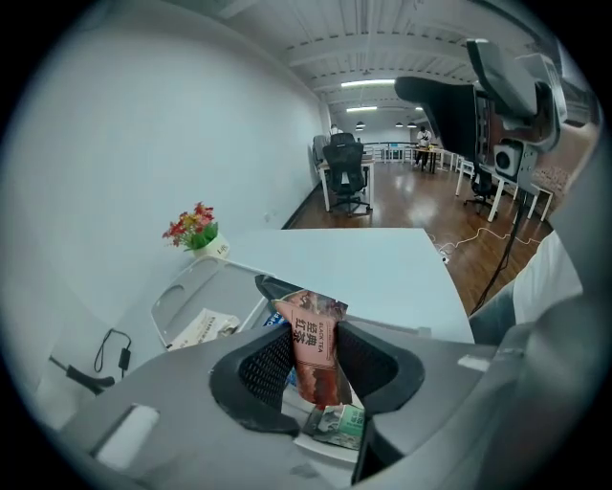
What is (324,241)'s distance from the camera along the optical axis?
1.398 feet

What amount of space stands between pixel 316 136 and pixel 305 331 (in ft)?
11.95

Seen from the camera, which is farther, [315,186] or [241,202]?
[315,186]

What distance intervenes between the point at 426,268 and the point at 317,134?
4528 mm

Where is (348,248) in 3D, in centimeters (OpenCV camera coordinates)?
(10.3, 0.6, 38.1)

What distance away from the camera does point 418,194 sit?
7.757 feet

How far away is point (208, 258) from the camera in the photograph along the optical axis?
31.1 centimetres

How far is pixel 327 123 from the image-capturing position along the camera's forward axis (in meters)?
3.82

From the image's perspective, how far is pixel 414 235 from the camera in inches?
14.48

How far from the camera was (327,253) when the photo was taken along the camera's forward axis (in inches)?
15.06

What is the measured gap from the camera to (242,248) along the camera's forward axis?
48.8 centimetres

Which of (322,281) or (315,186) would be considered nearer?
(322,281)

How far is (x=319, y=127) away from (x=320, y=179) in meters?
1.74

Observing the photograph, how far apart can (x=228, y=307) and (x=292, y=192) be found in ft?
7.46

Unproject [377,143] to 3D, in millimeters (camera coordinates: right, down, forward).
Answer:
(2472, -3829, 4397)

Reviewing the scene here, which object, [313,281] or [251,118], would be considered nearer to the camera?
[313,281]

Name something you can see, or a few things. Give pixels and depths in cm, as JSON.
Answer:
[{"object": "reddish-brown tea packet", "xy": [313, 338], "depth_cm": 9.5}]

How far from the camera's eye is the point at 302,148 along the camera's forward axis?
2.54m
